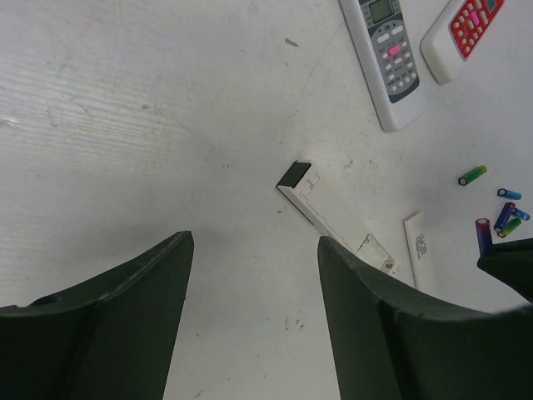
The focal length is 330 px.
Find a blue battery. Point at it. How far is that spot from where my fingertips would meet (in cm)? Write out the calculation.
Where the fingertips would meet: at (253, 241), depth ≈ 14.9 cm
Blue battery: at (510, 206), depth ≈ 43.0 cm
Ahead = object depth - fingertip depth = 43.0 - 14.9 = 28.1 cm
Right of the fingertips ≈ 33.1 cm
Down from the fingertips ≈ -1.4 cm
Total distance = √(ahead² + right² + down²) = √(28.1² + 33.1² + (-1.4)²) = 43.4 cm
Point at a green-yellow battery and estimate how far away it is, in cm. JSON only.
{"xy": [478, 171], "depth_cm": 38.1}
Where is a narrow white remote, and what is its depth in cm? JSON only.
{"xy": [376, 25], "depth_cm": 26.7}
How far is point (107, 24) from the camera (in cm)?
18.9
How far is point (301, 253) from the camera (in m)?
0.280
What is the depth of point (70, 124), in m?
0.187
